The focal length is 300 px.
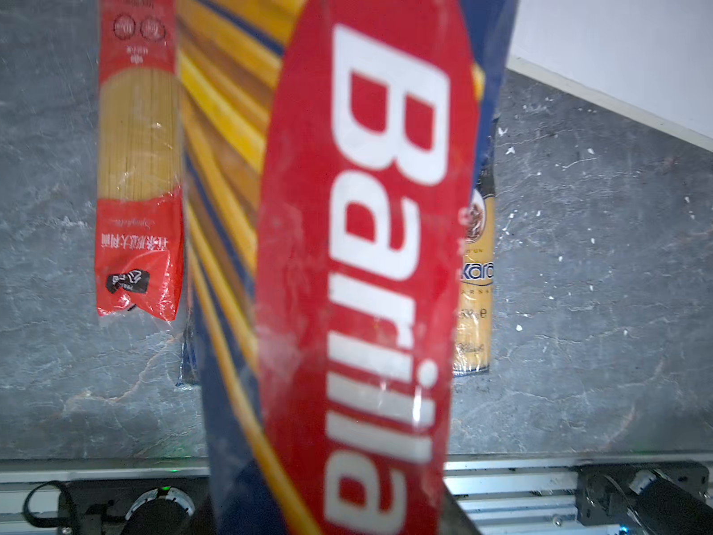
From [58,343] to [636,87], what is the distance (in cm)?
63.7

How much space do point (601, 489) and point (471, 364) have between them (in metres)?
0.267

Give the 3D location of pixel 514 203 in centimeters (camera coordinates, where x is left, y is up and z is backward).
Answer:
(-19.0, 7.3, -38.1)

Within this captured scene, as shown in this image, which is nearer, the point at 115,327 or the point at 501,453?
the point at 115,327

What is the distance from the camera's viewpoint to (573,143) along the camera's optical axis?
1.290 ft

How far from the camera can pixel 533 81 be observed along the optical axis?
373mm

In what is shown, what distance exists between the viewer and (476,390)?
391 mm

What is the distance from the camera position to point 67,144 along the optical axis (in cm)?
26.4

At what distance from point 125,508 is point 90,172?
0.323 meters

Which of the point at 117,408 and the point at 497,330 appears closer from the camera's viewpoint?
the point at 117,408

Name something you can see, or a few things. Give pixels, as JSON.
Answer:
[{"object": "blue pasta box", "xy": [364, 277]}]

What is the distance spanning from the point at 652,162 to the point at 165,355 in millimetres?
635

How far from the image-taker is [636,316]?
0.437 meters

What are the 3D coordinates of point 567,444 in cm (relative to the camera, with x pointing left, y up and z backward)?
(-27.2, -21.5, -42.9)

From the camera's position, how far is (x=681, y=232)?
17.44 inches

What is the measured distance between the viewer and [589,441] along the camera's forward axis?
437mm

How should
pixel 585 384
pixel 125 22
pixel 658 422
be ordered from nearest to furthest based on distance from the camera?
pixel 125 22 → pixel 585 384 → pixel 658 422

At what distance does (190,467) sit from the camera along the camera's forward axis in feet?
1.040
